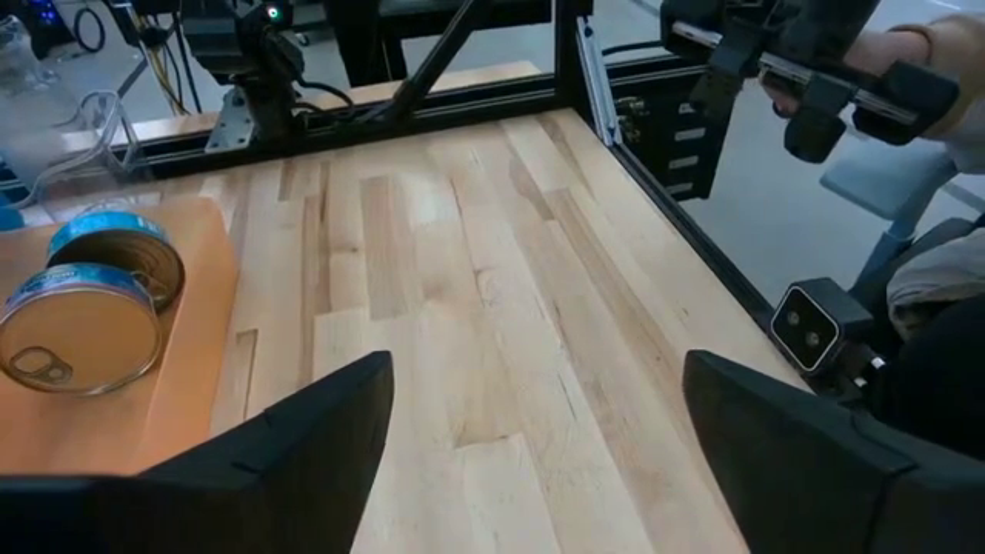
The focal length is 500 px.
Q1. If I flick the can seen at (80, 331) sideways toward whichever left-or-right border of the image is farthest, does it go right or left?
A1. Right

Q2. Sorting detections by x ascending, would the orange tray seen at (117, 431) come before or after an object sitting exactly at the image centre?
A2. Before

Q3. Relative to the can seen at (80, 331), is a leftward gripper move in the camera view a move away from or toward it?
A3. Toward

